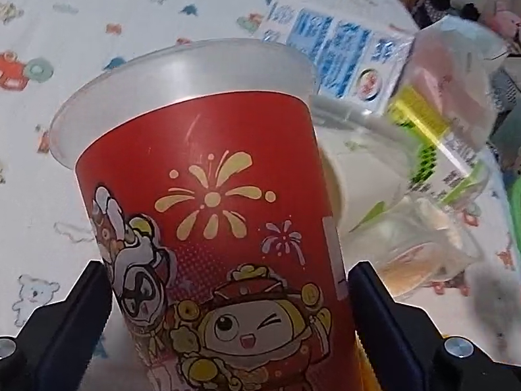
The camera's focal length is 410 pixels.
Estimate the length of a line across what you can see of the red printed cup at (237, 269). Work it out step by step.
Real size ≈ 5.7 cm
Edge pixels: (113, 289), (339, 253)
Size in pixels = √((339 - 113)² + (289 - 253)²) = 229 px
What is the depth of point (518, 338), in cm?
24.7
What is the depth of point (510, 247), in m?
0.306
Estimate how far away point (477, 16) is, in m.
1.102
